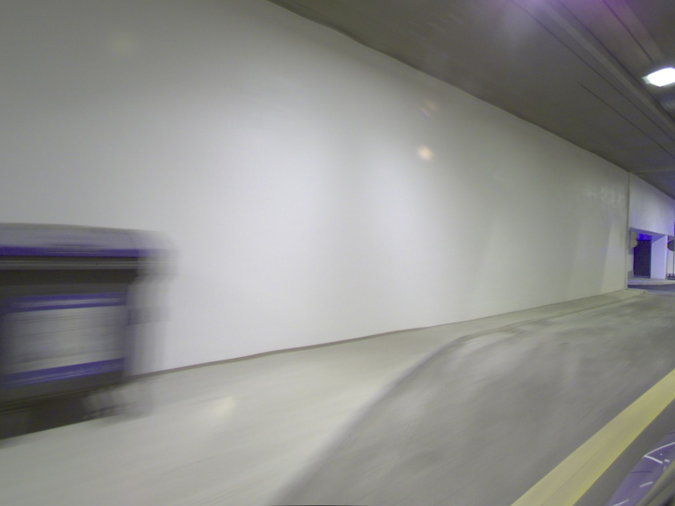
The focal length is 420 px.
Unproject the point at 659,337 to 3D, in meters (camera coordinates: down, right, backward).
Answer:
(1.41, 5.58, -7.53)

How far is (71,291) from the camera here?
9.51ft

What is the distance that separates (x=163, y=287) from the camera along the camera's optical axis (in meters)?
4.42

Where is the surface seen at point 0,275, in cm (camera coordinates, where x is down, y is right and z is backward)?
(14, -219, -264)

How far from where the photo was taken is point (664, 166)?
15.8 meters

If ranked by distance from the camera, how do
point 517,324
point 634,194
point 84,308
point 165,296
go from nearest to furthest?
point 84,308 → point 165,296 → point 517,324 → point 634,194

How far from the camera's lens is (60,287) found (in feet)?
9.38

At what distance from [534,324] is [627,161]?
9.84 metres

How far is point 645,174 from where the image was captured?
17344 mm

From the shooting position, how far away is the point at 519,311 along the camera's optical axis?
9.49 metres

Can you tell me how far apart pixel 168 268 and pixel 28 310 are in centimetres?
174

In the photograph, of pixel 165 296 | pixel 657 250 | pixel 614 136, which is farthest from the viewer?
pixel 657 250

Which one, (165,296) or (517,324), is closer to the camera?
(165,296)

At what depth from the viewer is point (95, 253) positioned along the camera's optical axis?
3000 mm

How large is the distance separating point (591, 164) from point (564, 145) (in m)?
2.12

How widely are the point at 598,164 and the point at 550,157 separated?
3669 millimetres

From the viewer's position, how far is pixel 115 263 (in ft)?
10.1

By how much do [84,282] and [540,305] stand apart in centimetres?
1029

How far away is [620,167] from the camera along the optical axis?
15.1 metres

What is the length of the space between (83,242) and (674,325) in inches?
411

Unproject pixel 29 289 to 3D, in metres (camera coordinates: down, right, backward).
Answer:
(0.24, -2.08, -2.75)

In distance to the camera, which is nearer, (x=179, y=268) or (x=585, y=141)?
(x=179, y=268)

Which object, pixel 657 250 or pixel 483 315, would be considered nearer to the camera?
pixel 483 315
